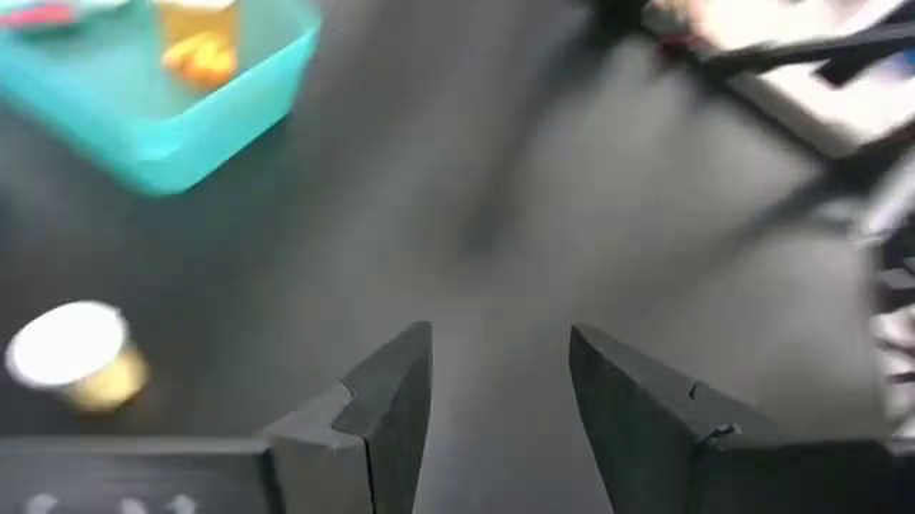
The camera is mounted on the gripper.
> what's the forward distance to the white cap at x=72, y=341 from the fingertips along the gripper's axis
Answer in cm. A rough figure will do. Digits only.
5
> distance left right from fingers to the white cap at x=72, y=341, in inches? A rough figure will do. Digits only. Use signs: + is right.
-6
